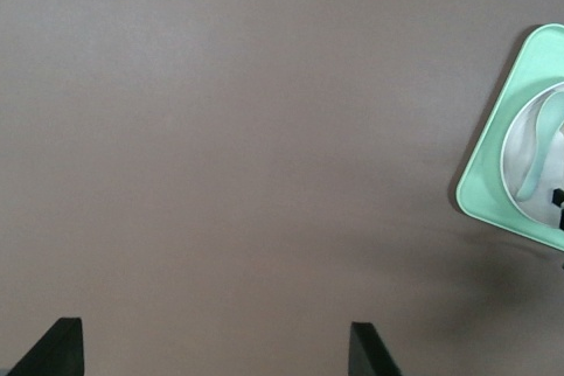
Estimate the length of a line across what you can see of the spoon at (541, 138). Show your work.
Physical size ≈ 14.9 cm
Opposite edges: (516, 198), (562, 91)
Size in the image = √((562 − 516)² + (198 − 91)²) = 116 px
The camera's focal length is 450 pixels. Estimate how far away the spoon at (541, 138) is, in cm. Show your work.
Distance = focal length × physical size ÷ size in the image = 450 × 14.9 ÷ 116 = 57.8 cm
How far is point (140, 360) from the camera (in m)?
0.67
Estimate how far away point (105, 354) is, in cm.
67.0
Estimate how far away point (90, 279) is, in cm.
65.1
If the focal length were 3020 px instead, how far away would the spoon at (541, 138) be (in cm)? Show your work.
Distance = focal length × physical size ÷ size in the image = 3020 × 14.9 ÷ 116 = 387.9 cm
